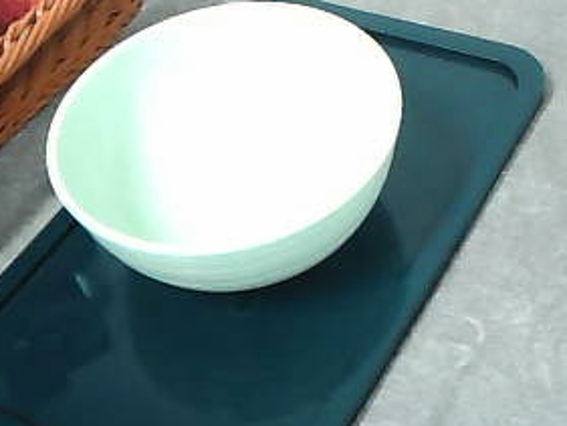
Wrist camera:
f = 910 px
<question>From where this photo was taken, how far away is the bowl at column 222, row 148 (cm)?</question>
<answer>Its depth is about 39.5 cm.</answer>
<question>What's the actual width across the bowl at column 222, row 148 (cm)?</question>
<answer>About 12.8 cm, judging by the image.</answer>
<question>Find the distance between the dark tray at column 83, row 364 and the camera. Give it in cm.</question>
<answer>Maybe 35.1 cm.</answer>
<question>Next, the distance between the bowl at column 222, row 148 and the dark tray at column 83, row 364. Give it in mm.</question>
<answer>About 111 mm apart.</answer>
